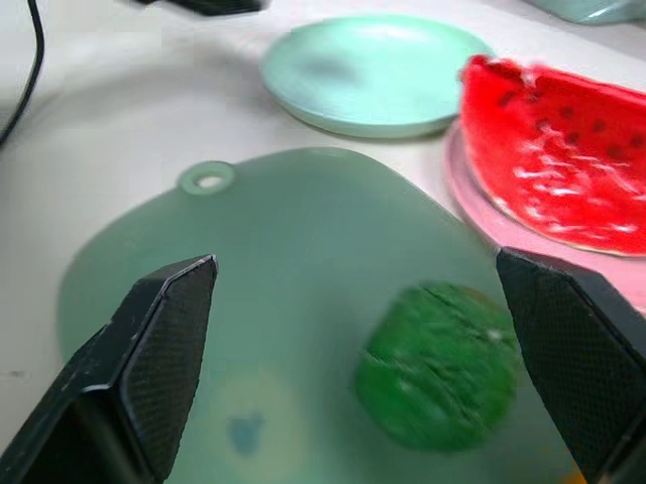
Input: Quick one: depth of the spot at pixel 191,135, in cm?
Output: 30.1
Input: Can you tell how far the spot at pixel 272,446 is from the camera, in cm?
Output: 15.4
Input: Work out how far the spot at pixel 412,213 is from the camera's viewpoint. [cm]
Output: 23.8
Input: Depth check: which is nearer the camera, the spot at pixel 579,418 or the spot at pixel 194,203?
Output: spot at pixel 579,418
Input: From this vantage point, how far off is the spot at pixel 238,414, in cm?
Output: 16.2
Input: Looking at this photo, what's the depth of the spot at pixel 258,167, in cm?
Output: 27.1
